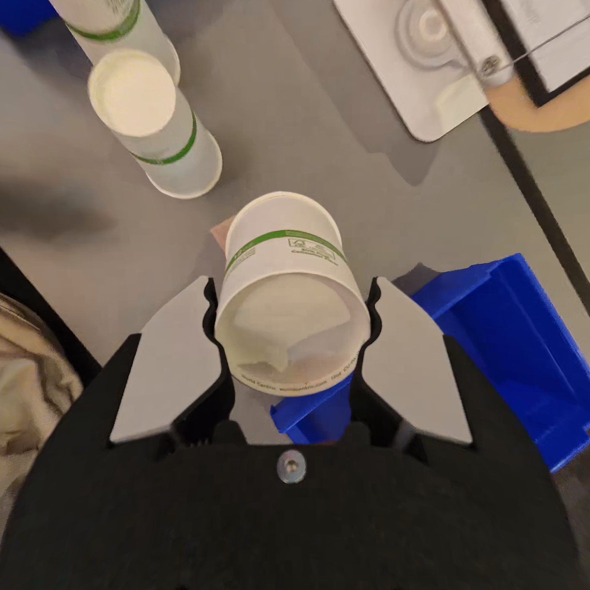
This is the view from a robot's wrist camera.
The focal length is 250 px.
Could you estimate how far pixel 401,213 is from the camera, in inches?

13 inches

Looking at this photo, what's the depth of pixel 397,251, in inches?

13 inches

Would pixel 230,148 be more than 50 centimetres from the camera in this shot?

no

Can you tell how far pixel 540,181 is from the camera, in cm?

34 centimetres

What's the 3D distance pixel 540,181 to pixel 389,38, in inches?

11 inches

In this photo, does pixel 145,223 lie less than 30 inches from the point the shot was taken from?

yes

